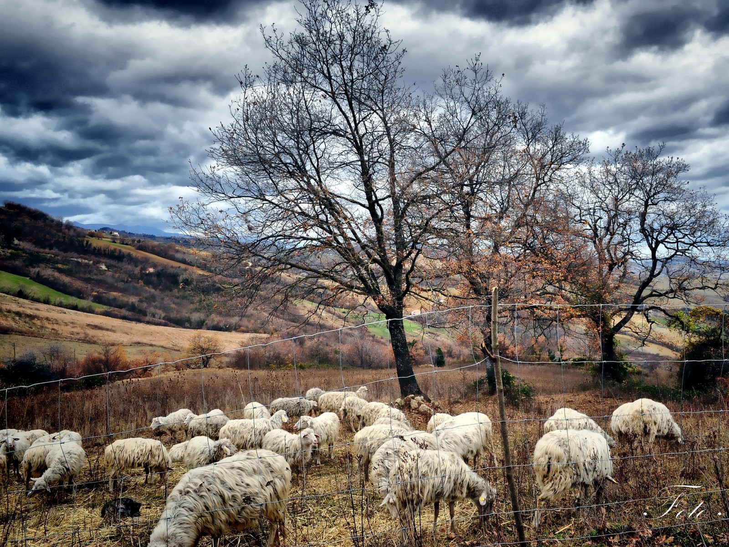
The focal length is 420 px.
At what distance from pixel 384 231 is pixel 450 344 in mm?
5128

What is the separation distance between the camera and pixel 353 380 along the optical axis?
15.2 m

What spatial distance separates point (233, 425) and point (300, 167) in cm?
799

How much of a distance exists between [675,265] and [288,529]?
21.0 metres

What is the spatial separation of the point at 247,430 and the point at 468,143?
1177 cm

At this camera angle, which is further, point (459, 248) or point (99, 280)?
point (99, 280)

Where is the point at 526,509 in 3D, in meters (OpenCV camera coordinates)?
(1.94, 2.83, 5.06)

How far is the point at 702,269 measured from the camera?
18484mm

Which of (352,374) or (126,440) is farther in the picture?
(352,374)

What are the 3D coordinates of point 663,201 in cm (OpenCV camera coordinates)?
(1394, -337, 1975)

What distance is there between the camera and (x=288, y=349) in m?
17.4

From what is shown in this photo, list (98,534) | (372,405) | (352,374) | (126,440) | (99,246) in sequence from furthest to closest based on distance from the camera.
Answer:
(99,246)
(352,374)
(372,405)
(126,440)
(98,534)

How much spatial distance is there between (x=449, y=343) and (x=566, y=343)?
4.53 meters

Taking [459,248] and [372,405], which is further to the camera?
[459,248]

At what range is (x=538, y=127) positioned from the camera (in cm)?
2102

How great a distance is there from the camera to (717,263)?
1816cm

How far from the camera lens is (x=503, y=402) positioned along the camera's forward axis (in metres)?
3.92

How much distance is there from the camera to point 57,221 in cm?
2028

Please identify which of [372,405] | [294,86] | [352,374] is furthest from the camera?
[352,374]

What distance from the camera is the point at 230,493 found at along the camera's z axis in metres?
4.82

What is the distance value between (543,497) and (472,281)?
11.1 metres

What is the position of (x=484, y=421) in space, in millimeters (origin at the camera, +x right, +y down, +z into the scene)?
(2052, 2527, 7234)

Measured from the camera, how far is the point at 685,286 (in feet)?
62.7
